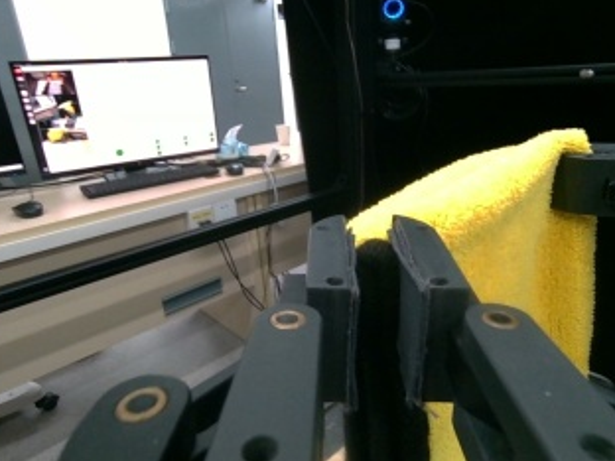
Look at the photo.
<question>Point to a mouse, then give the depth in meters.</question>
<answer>[28, 207], 1.19 metres</answer>
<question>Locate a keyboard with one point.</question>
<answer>[144, 176]</answer>
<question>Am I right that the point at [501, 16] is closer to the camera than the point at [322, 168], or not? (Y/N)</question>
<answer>Y.</answer>
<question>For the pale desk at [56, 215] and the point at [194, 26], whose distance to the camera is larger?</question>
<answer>The point at [194, 26] lies farther out.</answer>
